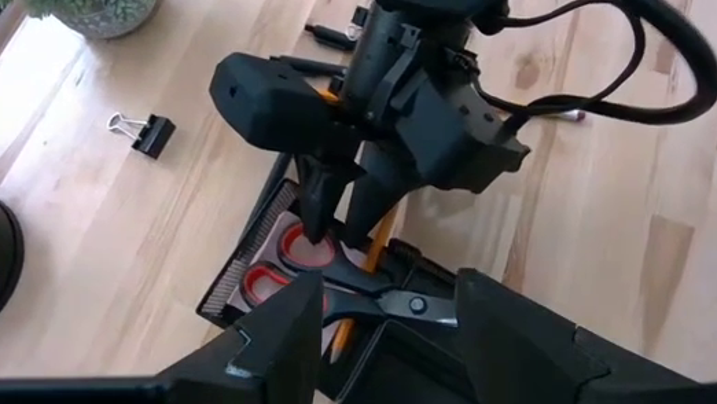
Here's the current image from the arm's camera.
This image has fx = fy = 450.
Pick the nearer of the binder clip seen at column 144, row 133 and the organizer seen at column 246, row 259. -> organizer
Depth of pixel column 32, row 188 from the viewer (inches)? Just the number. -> 13.9
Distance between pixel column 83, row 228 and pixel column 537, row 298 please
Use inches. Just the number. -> 13.6
